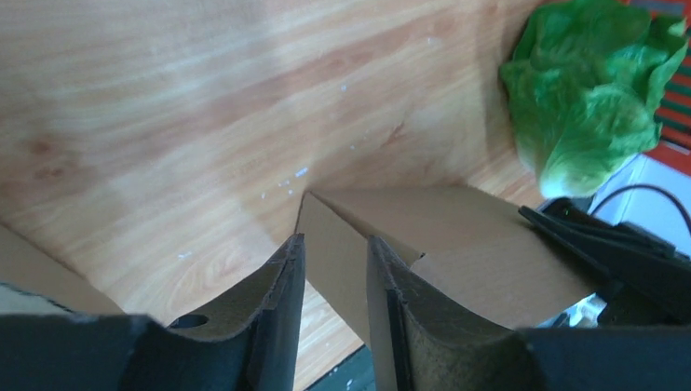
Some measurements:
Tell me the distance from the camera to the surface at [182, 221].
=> Roughly 20.3 cm.
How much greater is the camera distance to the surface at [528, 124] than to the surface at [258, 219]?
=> 8.6 cm more distance.
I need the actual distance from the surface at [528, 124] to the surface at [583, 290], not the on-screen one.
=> Estimated: 15.0 cm.
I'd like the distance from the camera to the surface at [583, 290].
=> 21.4 cm.
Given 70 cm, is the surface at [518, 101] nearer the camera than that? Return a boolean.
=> True
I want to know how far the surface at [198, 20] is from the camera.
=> Its depth is about 16.5 cm.
